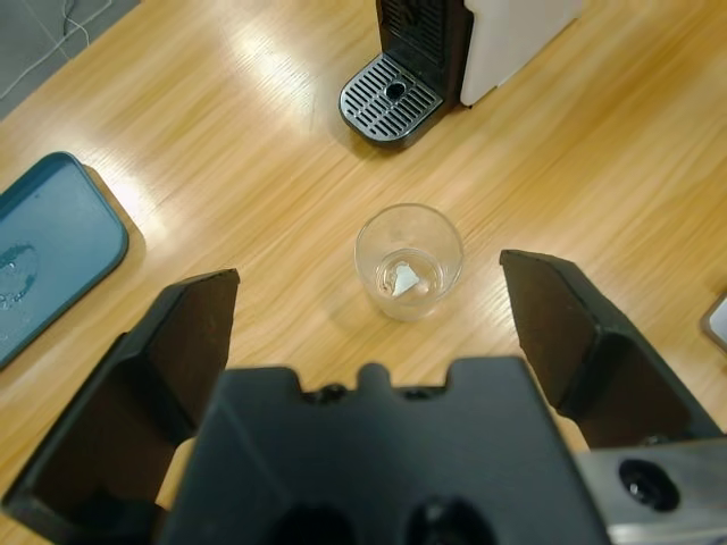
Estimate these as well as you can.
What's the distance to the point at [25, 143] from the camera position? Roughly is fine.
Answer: 15in
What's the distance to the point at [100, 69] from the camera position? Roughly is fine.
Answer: 16in
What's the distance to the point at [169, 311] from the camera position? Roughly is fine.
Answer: 3in
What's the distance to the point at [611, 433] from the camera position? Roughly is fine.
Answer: 3in
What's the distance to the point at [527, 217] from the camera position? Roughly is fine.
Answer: 12in
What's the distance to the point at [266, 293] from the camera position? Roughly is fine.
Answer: 12in
